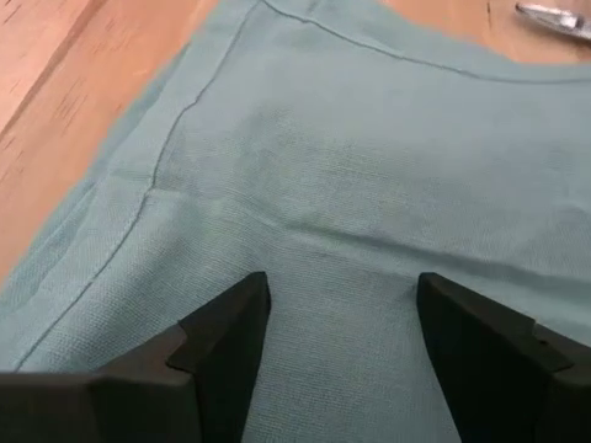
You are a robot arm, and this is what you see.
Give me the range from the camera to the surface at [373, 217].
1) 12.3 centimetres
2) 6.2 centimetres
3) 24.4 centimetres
1)
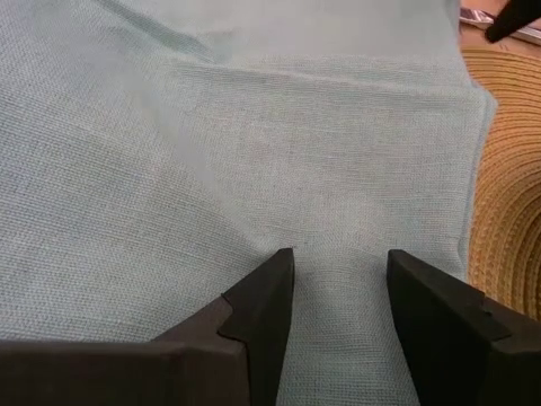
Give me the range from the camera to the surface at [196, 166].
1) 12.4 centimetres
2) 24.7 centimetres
1)
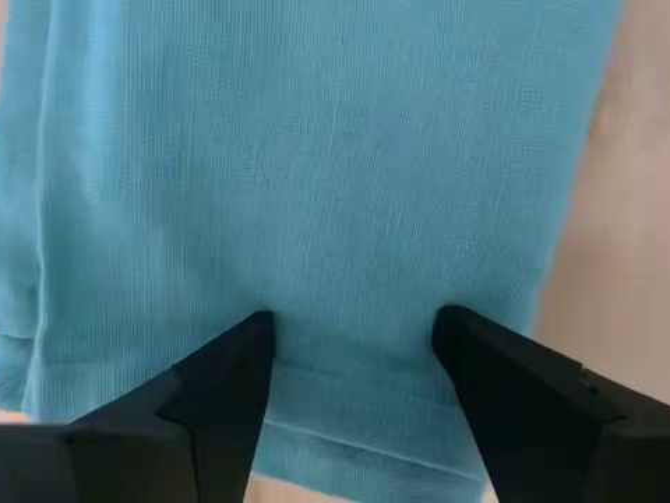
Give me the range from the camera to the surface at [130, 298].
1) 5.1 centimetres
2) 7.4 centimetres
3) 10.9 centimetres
3)
